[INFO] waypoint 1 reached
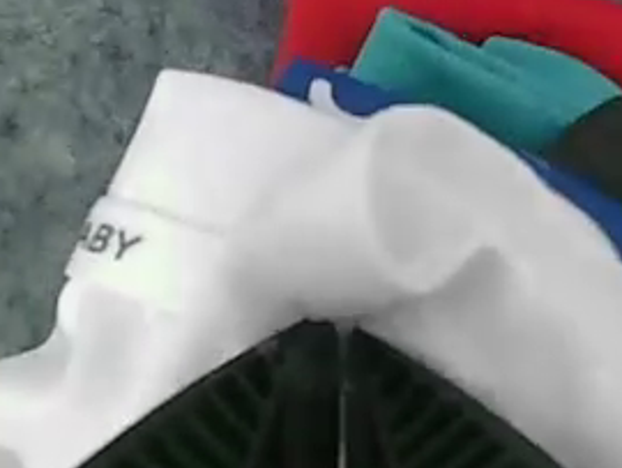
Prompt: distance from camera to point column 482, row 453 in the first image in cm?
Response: 10.5

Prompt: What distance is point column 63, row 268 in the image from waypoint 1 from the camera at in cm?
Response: 18.1

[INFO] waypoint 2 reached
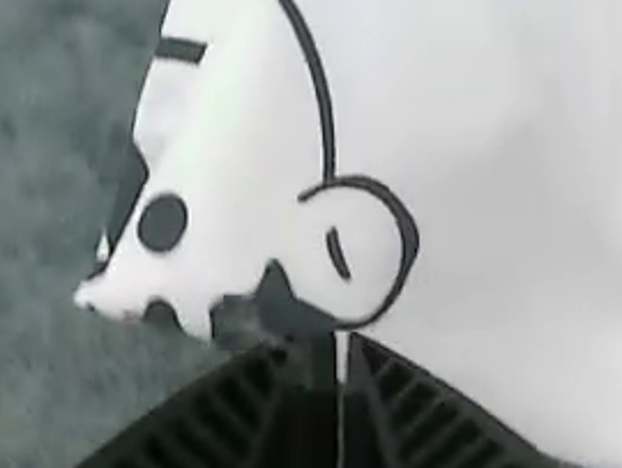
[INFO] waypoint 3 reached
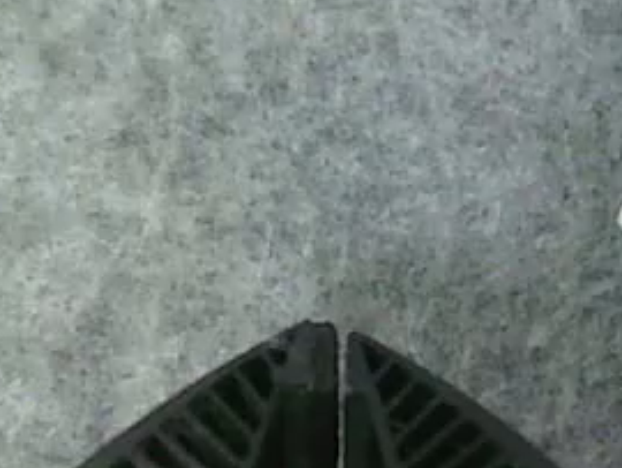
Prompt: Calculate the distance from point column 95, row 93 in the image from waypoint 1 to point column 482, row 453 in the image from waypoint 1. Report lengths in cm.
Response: 10.1

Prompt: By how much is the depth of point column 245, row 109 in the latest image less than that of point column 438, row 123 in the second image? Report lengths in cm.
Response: 4.8

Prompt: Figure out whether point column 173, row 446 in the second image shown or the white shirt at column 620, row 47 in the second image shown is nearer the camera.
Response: point column 173, row 446 in the second image shown

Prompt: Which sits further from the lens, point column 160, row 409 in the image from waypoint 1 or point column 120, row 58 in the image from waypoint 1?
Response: point column 120, row 58 in the image from waypoint 1

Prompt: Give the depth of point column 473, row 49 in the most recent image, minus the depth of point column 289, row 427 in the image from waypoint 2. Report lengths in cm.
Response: 2.0

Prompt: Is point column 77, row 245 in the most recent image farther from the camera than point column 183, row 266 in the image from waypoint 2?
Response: no

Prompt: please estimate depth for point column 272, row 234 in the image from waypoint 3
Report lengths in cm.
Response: 13.9

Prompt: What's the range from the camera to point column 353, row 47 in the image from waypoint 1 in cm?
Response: 16.3

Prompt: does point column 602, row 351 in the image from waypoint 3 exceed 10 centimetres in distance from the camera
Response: yes

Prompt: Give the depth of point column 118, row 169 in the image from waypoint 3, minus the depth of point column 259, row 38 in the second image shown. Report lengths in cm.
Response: -5.6

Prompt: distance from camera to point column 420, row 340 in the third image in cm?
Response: 13.7

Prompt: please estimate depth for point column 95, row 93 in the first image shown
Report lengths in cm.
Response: 17.8

